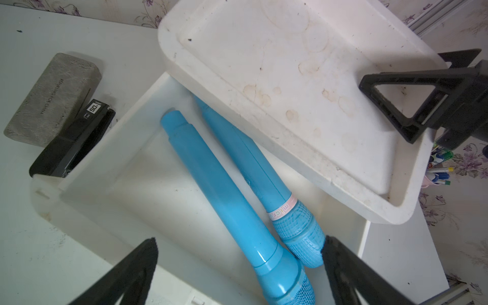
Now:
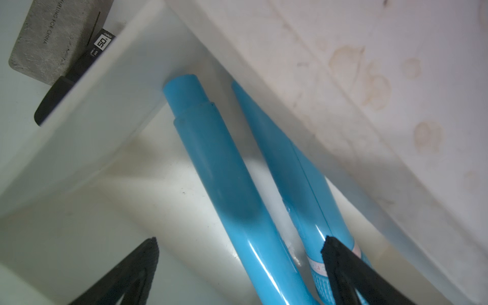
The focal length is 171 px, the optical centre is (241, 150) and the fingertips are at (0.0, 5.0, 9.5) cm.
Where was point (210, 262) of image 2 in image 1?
[202, 242]
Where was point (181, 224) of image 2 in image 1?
[177, 215]
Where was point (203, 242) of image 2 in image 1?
[195, 226]
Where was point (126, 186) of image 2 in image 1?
[133, 192]
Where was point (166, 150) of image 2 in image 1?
[163, 160]
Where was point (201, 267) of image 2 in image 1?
[196, 247]
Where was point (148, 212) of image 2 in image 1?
[150, 209]
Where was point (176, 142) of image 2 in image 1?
[171, 152]
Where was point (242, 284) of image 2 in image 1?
[230, 255]
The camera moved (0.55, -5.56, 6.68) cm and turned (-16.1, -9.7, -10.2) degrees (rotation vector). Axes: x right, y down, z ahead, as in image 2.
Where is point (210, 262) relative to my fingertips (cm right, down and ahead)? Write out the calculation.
In image 1: (202, 242)
Lens distortion: small
Without the rotation = (202, 242) rotated by (16.1, 9.7, 10.2) degrees = (224, 181)
Shift in y = 181 − 262 = -81 px
Pixels from centre = 181 − 150 = 31 px
Depth = (focal length × move down − pixels from centre × move ahead) ÷ shift = (171 × (-5.56) − 31 × 6.68) ÷ (-81) = (-950.76 − 207.08) ÷ (-81) = -1157.84 ÷ (-81) = 14.3 cm
Right of the camera ≈ -2.6 cm
Down from the camera ≈ 8.8 cm
From the fingertips = (right, down, depth) − fingertips = (-2.6, 8.8, 14.3) − (0.0, 5.0, 9.5) = (-2.6, 3.8, 4.8) cm
If I closed now, would that point be between the fingertips? no
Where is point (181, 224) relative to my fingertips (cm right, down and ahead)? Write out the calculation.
In image 1: (177, 215)
Lens distortion: small
Without the rotation = (177, 215) rotated by (16.1, 9.7, 10.2) degrees = (206, 154)
Shift in y = 154 − 224 = -70 px
Pixels from centre = 154 − 150 = 4 px
Depth = (focal length × move down − pixels from centre × move ahead) ÷ shift = (171 × (-5.56) − 4 × 6.68) ÷ (-70) = (-950.76 − 26.72) ÷ (-70) = -977.48 ÷ (-70) = 14.0 cm
Right of the camera ≈ -4.8 cm
Down from the camera ≈ 5.7 cm
From the fingertips = (right, down, depth) − fingertips = (-4.8, 5.7, 14.0) − (0.0, 5.0, 9.5) = (-4.8, 0.7, 4.5) cm
If I closed now, would that point be between the fingertips? no
